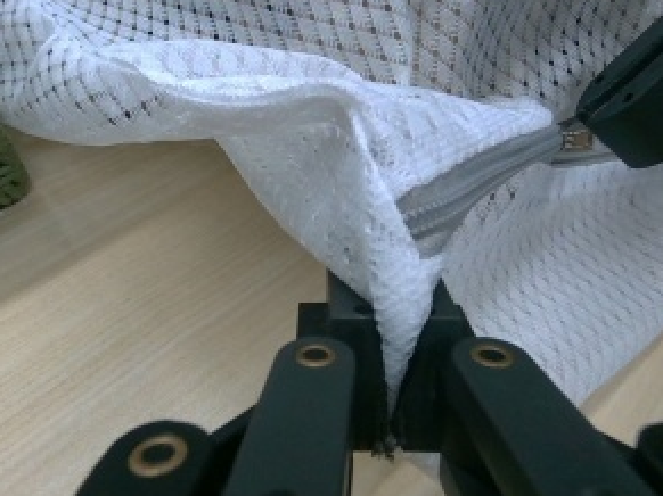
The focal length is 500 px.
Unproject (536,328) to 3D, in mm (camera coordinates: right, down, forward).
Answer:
(69, 27, 165)

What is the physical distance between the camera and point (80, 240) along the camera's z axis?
17.3cm

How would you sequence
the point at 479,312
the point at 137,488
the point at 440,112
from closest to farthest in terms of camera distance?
1. the point at 137,488
2. the point at 440,112
3. the point at 479,312

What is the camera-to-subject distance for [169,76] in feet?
0.313

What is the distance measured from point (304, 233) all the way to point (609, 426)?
0.120 m

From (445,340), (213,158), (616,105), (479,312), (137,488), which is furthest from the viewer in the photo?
(213,158)

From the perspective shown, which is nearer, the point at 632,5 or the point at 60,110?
the point at 60,110

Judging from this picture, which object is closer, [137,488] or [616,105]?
[137,488]

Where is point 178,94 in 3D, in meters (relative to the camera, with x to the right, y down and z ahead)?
(-0.029, -0.029, 0.093)

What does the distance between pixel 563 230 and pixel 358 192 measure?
12.6 centimetres

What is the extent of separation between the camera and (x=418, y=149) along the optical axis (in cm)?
9.7

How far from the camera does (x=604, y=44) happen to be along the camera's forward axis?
17.6cm

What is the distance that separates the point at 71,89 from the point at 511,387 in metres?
0.123

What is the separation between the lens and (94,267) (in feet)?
0.550

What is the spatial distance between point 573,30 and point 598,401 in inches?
5.04

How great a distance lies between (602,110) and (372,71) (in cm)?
6.7

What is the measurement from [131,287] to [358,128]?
4.35 inches

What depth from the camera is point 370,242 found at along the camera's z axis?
0.283 ft

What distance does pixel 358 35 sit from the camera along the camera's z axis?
15.1 centimetres

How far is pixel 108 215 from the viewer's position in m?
0.180

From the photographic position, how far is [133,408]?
0.469 feet

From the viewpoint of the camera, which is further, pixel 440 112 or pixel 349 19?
pixel 349 19

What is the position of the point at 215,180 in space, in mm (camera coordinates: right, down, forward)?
(-46, -27, 196)
